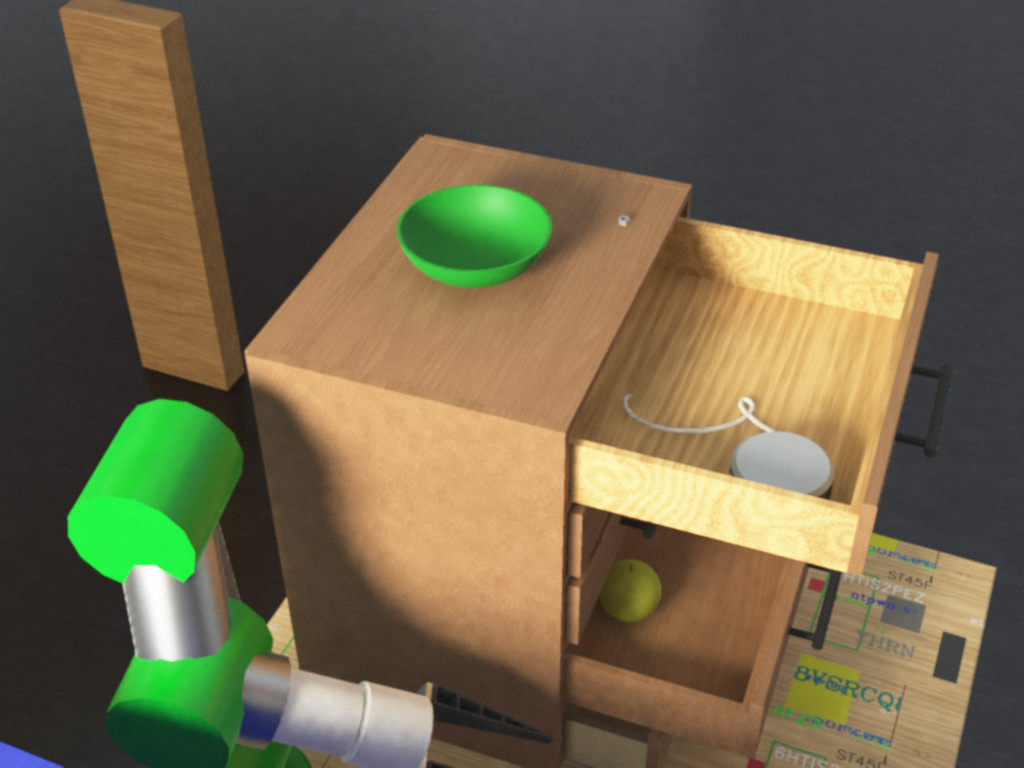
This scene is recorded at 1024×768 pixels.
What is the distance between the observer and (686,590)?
57.36 inches

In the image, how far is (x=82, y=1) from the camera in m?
2.483

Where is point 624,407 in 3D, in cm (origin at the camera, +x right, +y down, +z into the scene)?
(10.1, 2.1, 125.4)

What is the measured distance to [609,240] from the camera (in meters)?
1.303

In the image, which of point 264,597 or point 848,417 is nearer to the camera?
point 848,417

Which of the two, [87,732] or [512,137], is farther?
[512,137]

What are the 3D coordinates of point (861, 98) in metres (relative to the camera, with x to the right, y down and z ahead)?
(0.971, -0.793, 3.868)

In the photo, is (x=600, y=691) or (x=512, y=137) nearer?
(x=600, y=691)

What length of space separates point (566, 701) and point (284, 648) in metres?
0.356

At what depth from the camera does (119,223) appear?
9.021 feet

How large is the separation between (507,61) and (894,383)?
3.052 metres

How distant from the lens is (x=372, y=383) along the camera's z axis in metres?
1.149

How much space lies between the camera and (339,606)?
135.8 cm

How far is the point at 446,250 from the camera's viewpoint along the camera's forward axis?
128.6cm

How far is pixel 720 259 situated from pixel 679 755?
1.666 ft

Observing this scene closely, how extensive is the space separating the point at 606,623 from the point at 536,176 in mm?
459

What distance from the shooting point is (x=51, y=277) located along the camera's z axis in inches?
128.27
